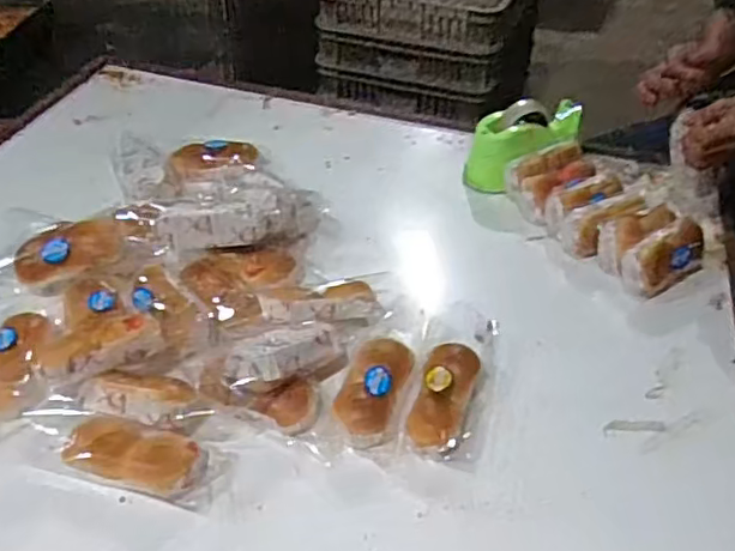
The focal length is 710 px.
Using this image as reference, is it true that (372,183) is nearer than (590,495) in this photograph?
No

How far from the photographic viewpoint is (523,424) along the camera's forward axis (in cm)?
79.0

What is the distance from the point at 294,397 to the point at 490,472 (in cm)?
22.6

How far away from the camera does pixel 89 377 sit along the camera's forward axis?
751 millimetres

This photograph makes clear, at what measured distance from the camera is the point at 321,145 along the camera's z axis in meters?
1.222

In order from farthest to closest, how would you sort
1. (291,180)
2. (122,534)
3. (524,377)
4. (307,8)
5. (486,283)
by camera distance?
(307,8) > (291,180) > (486,283) > (524,377) > (122,534)

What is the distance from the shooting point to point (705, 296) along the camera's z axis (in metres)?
0.947

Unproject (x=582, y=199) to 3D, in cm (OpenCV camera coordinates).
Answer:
(30.3, -10.7, 101.4)

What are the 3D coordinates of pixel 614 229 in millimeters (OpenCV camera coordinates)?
(333, -62, 969)

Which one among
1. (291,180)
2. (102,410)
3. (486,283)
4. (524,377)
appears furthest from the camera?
(291,180)

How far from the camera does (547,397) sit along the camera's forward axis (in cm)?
82.5

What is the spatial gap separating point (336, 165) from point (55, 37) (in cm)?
130.1

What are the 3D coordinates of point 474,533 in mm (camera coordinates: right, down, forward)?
(103, 250, 690)

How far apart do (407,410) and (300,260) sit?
307 millimetres

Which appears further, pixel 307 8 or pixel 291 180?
pixel 307 8

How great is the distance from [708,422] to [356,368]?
388mm

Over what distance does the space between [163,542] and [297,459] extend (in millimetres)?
152

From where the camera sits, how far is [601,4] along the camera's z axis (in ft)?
6.626

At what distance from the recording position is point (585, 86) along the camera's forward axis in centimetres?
207.0

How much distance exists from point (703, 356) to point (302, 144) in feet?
2.313

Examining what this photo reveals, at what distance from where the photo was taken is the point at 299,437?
0.755 m

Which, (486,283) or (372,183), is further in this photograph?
(372,183)

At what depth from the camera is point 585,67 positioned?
6.842ft
